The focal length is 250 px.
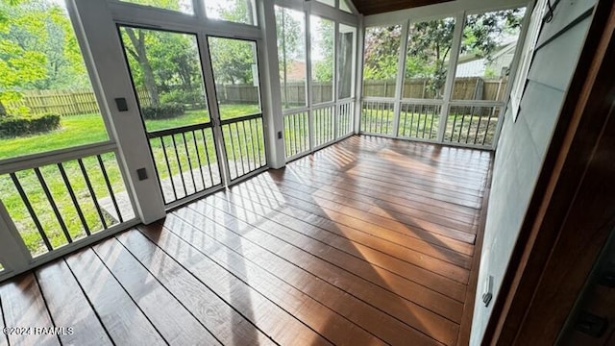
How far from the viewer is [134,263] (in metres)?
1.97

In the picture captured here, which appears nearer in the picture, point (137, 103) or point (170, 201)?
point (137, 103)

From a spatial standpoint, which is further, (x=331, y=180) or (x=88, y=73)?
(x=331, y=180)

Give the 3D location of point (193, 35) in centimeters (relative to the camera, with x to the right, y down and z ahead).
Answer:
(-118, -143, 256)

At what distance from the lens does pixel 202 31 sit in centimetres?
260

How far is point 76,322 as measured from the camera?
152 cm

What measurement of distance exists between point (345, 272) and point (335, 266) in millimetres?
88

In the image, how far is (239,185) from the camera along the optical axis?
3322mm

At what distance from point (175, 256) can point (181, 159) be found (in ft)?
4.08

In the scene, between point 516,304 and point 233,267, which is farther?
point 233,267

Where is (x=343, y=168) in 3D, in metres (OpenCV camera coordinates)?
(0.55, -0.07, 3.79)

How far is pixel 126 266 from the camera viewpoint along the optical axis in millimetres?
1946

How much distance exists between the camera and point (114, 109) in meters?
2.09

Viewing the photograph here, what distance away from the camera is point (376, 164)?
3902 millimetres

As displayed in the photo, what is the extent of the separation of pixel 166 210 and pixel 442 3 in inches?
203

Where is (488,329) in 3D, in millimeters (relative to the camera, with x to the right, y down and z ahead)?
(543, 468, 742)

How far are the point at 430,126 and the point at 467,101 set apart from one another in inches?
30.0

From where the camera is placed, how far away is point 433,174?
3.48 meters

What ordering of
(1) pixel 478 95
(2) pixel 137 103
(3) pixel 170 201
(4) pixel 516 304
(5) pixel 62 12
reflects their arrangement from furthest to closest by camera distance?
(1) pixel 478 95, (3) pixel 170 201, (2) pixel 137 103, (5) pixel 62 12, (4) pixel 516 304

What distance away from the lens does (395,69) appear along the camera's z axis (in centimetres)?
490

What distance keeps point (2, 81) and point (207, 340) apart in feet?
7.06

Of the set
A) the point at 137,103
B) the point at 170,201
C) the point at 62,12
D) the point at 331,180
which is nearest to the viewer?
the point at 62,12

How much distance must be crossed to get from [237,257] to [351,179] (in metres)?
1.90
